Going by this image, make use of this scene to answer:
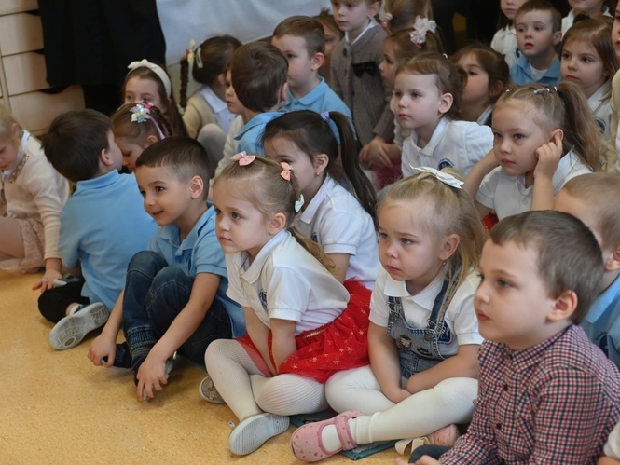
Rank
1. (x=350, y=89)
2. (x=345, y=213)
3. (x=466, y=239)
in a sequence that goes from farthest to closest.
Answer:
1. (x=350, y=89)
2. (x=345, y=213)
3. (x=466, y=239)

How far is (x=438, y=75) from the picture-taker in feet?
8.32

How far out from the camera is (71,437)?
6.58 feet

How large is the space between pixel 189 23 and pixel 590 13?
5.94ft

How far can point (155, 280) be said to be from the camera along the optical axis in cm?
219

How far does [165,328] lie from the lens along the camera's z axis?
226cm

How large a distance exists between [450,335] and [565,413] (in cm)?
49

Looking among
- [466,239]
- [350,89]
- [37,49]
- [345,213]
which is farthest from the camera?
[37,49]

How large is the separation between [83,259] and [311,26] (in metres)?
1.24

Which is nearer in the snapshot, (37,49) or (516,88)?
(516,88)

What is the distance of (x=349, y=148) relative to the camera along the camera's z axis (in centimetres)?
229

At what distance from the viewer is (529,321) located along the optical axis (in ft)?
4.36

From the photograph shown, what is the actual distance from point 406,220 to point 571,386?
544 millimetres

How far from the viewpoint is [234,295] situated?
6.74 feet

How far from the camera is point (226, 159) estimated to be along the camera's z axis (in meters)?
3.02

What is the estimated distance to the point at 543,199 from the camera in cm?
203

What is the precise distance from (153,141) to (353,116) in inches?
36.4

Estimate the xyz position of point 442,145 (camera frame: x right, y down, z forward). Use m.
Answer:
(0.40, -0.26, 2.53)

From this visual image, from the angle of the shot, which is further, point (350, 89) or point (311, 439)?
point (350, 89)

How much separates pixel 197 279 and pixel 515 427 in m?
1.03

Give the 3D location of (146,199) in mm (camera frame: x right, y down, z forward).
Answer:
(-436, -87, 2244)

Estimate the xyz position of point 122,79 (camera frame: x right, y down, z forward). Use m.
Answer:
(-0.87, -0.71, 3.89)

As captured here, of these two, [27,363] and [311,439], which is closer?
[311,439]
